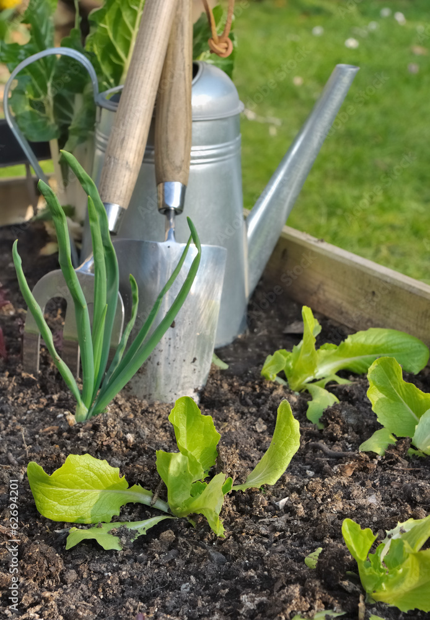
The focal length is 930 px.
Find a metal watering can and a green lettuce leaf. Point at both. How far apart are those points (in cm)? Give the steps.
Metal watering can: at (215, 179), depth: about 76.9 cm
Green lettuce leaf: at (84, 490), depth: about 58.0 cm
Offset in the image plane: about 23.6 cm
Depth offset = 76.9 - 58.0 = 18.9 cm
Total distance = sqrt(offset in the image plane^2 + depth offset^2) = sqrt(23.6^2 + 18.9^2) = 30.2 cm
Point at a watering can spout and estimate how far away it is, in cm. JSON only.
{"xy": [292, 174], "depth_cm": 82.0}
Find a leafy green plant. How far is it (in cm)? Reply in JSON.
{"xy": [176, 470], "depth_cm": 57.3}
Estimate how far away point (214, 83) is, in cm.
75.2
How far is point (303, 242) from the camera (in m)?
0.868
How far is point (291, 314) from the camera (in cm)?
87.3
